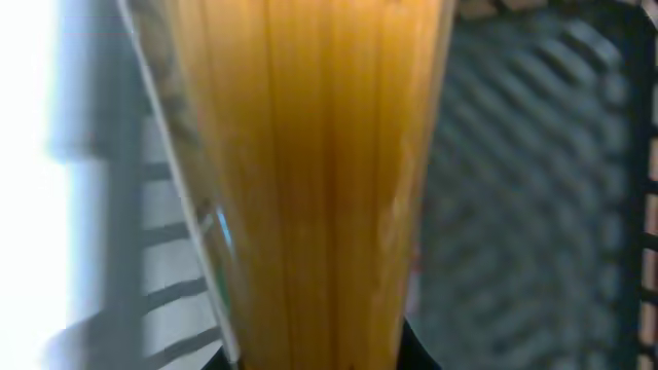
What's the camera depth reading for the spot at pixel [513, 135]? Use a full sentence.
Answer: The estimated depth of the spot at pixel [513, 135] from the camera is 11.2 inches.
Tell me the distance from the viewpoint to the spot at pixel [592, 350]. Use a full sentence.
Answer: From where the picture was taken, the spot at pixel [592, 350] is about 10.5 inches away.
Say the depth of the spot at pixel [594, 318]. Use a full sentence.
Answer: The scene depth at the spot at pixel [594, 318] is 10.5 inches.
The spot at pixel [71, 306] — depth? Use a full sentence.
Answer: In this image, the depth of the spot at pixel [71, 306] is roughly 11.2 inches.
